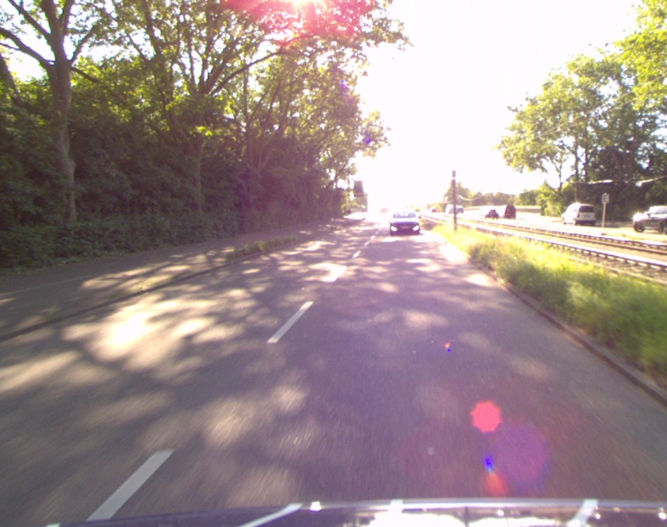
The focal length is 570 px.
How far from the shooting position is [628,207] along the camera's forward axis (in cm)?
4920

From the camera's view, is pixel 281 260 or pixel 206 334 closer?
pixel 206 334

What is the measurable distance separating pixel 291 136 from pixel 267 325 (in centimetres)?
4015

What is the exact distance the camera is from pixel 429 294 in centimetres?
1092

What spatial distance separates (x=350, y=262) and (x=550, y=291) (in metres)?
10.4

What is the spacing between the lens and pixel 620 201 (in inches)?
2054

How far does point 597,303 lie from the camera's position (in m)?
6.57

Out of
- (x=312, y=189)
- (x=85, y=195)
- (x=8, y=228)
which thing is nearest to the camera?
(x=8, y=228)

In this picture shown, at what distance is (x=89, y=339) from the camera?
869cm

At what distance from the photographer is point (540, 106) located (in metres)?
53.2

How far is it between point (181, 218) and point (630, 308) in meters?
21.9

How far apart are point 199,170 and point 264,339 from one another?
22.0m

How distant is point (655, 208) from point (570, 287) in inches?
1631

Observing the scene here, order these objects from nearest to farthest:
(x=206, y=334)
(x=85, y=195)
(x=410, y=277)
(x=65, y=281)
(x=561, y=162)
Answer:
(x=206, y=334), (x=410, y=277), (x=65, y=281), (x=85, y=195), (x=561, y=162)

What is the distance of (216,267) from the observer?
17.5 metres

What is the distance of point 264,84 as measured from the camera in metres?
39.4

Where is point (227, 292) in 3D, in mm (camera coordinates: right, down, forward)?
(-2158, 580, 12678)

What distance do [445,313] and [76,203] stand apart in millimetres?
14518

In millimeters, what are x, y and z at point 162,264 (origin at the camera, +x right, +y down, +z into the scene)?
(-4959, -21, 17964)

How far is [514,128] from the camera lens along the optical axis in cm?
7295

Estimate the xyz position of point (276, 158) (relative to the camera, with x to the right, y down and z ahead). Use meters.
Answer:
(-3.86, -7.77, 42.31)

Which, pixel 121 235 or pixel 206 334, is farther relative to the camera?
pixel 121 235
